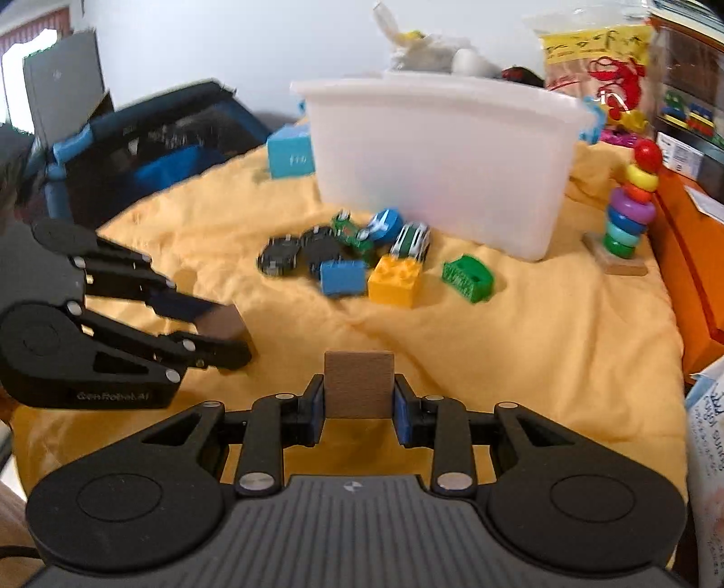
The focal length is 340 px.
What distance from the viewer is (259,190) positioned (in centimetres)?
39.3

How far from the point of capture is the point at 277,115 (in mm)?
1009

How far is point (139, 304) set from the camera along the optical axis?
24.5 cm

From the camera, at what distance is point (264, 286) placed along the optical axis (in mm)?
260

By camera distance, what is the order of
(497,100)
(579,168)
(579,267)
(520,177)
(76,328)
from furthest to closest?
(579,168), (579,267), (520,177), (497,100), (76,328)

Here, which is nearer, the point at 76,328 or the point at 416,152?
the point at 76,328

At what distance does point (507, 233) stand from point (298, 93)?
229 millimetres

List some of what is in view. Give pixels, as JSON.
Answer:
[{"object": "dark bag", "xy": [149, 149]}]

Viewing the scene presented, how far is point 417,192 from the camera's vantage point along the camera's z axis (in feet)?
0.947

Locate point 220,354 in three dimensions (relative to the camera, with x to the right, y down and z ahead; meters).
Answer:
(-0.079, 0.029, 0.178)

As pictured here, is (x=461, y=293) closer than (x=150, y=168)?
Yes

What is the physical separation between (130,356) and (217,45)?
132.1 centimetres

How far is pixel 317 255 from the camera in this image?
27.2cm

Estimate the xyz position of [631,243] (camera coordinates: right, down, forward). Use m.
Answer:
(0.262, -0.058, 0.243)

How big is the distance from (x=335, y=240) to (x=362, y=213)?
69mm

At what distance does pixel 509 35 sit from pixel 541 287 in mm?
661

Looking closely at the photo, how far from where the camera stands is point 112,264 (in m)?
0.164

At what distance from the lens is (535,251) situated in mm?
263
